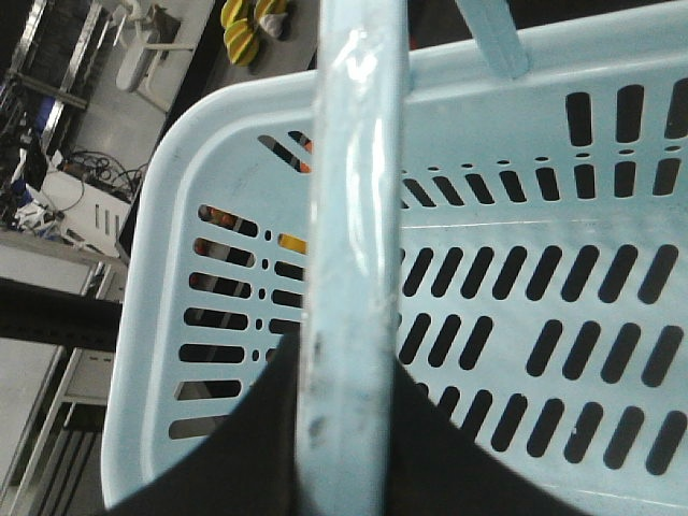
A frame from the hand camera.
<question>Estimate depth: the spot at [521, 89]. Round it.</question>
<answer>19 centimetres</answer>
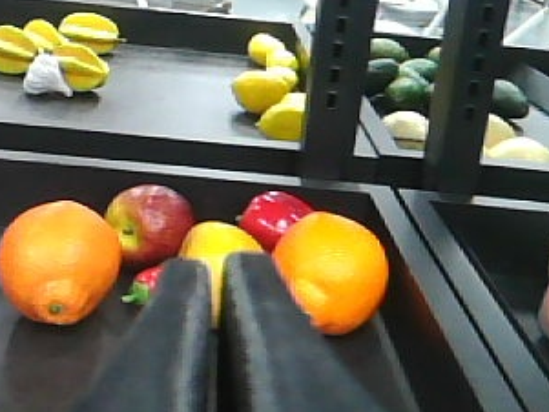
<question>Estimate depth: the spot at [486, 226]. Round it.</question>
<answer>88 centimetres</answer>
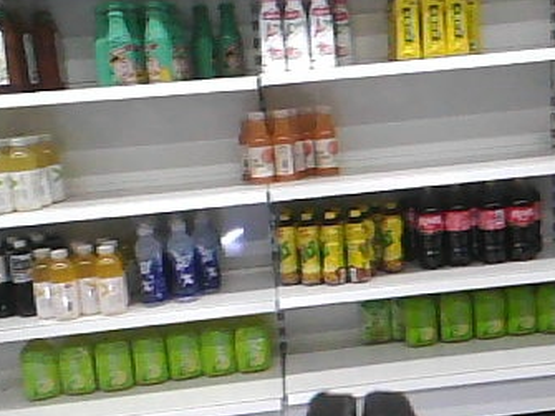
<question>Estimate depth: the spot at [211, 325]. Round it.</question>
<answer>239 centimetres</answer>
